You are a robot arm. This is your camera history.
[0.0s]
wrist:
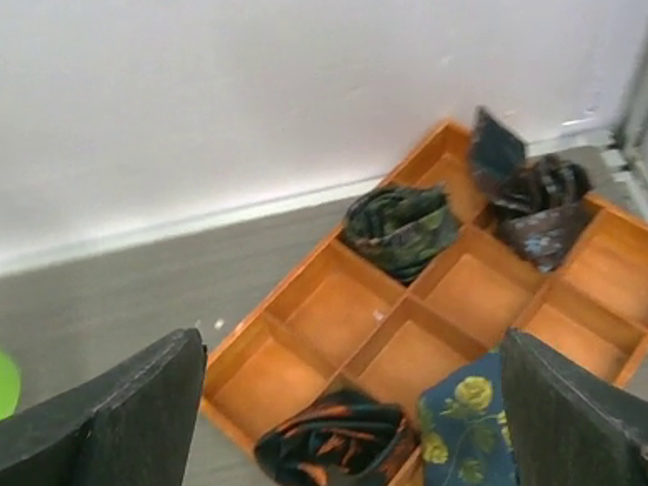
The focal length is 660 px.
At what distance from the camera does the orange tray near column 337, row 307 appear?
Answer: approx. 570mm
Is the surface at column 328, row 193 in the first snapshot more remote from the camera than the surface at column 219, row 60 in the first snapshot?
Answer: yes
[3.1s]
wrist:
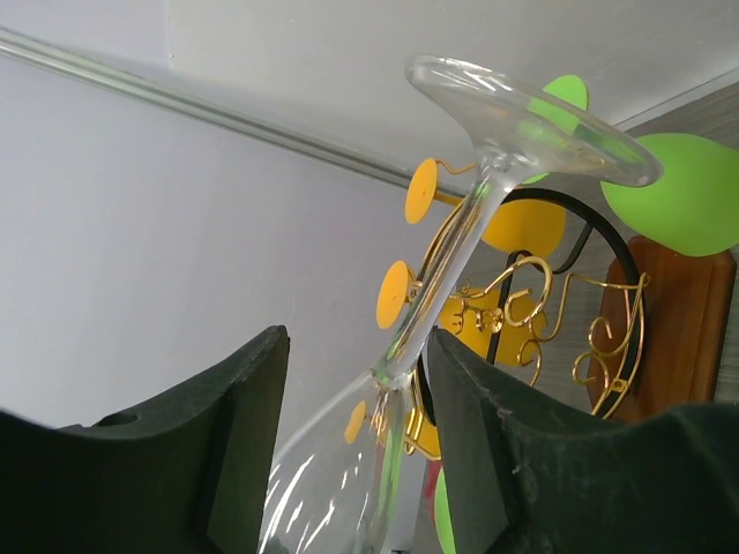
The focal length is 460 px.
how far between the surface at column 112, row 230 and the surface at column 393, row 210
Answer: approx. 517mm
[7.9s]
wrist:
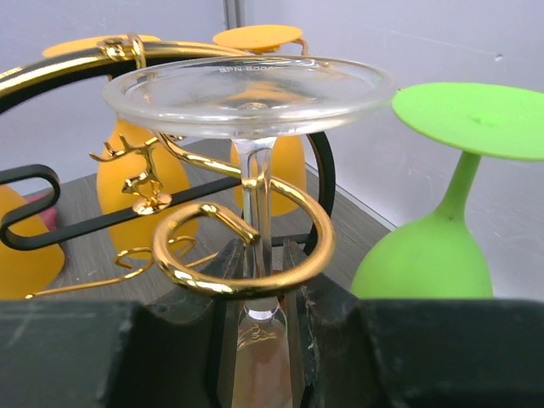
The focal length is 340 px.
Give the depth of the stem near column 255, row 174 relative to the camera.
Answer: approx. 99mm
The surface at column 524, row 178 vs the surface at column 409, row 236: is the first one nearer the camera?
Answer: no
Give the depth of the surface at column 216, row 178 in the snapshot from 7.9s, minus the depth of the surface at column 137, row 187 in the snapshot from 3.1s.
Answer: -201mm
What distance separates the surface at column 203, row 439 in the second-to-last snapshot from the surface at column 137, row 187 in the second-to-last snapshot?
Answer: approx. 814mm
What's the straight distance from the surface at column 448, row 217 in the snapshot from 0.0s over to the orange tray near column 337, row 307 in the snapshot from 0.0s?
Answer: approx. 125mm
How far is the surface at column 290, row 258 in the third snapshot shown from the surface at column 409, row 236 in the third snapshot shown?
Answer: approx. 98mm
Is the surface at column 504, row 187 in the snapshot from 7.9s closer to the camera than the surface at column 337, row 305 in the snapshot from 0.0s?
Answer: yes
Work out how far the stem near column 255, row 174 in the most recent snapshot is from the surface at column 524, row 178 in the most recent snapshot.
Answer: approx. 334mm
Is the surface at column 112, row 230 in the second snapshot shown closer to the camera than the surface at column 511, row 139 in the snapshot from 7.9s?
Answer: no
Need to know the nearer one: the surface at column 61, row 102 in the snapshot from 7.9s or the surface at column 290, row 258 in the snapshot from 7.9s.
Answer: the surface at column 290, row 258 in the snapshot from 7.9s
